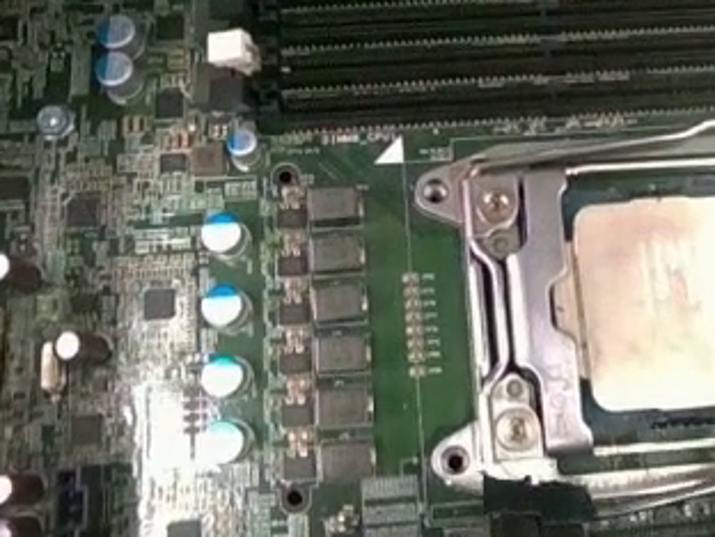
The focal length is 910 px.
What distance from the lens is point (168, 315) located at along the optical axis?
0.654 feet

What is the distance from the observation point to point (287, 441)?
0.632ft

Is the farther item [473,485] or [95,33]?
[95,33]

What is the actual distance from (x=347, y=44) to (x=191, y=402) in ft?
0.279

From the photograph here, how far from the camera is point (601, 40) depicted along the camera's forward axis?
200mm

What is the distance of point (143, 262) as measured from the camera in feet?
0.663

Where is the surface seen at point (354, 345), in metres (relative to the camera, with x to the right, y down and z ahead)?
(0.000, 0.015, 0.189)

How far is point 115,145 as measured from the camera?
208 millimetres

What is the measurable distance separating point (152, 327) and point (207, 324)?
0.011m

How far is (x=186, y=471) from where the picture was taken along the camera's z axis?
19.3 cm

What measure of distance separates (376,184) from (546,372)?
55mm

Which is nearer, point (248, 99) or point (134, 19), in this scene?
point (248, 99)

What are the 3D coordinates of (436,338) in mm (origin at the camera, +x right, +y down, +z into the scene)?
(17, 15, 194)

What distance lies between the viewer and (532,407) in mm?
186

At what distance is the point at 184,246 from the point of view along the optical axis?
0.663ft

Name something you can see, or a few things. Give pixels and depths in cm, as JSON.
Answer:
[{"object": "cpu", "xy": [679, 304], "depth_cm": 18.4}]
